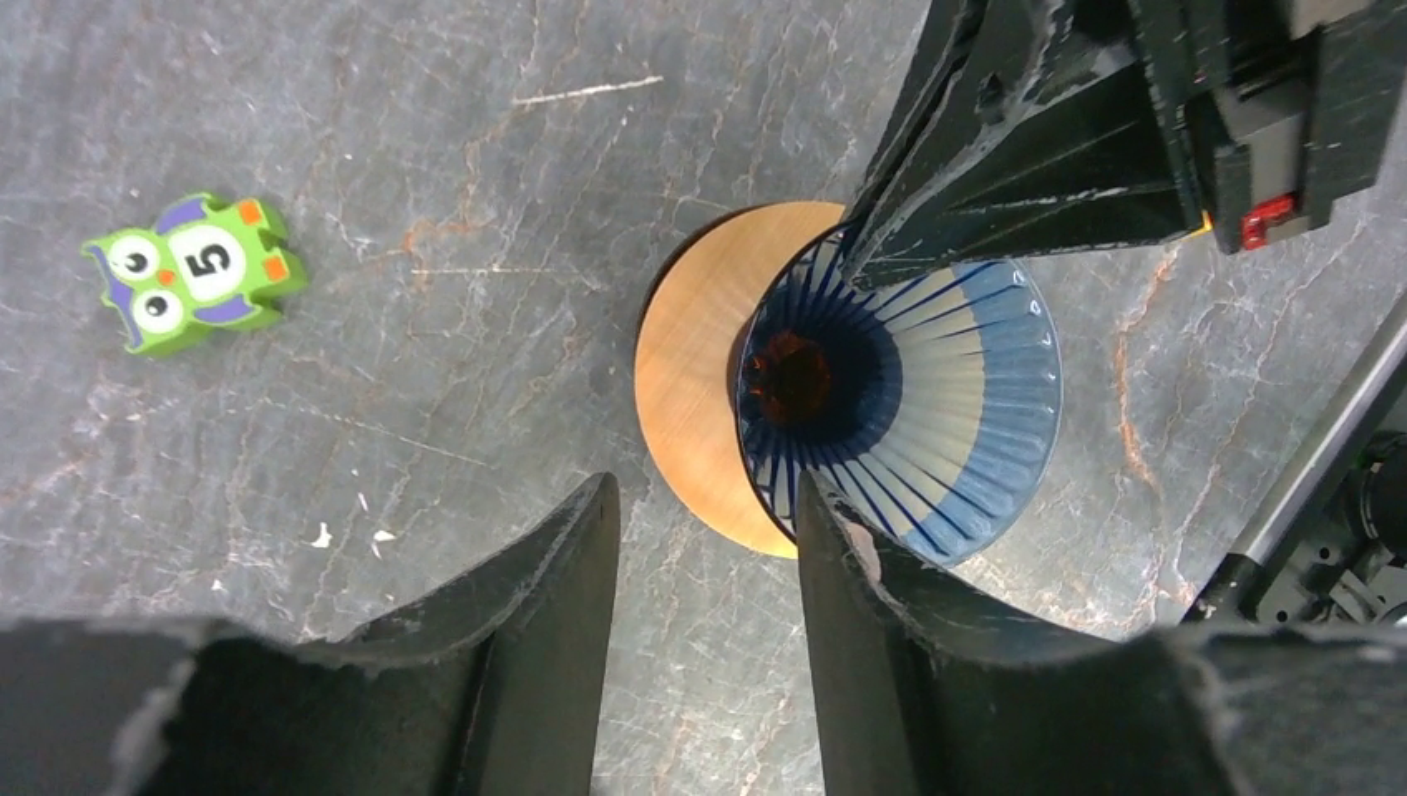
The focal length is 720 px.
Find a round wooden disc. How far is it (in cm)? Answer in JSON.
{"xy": [715, 282], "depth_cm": 23.6}
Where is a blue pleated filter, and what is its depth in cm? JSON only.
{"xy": [896, 385], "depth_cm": 22.7}
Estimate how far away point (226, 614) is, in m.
0.30
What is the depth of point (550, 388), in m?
0.32
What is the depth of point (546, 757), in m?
0.08
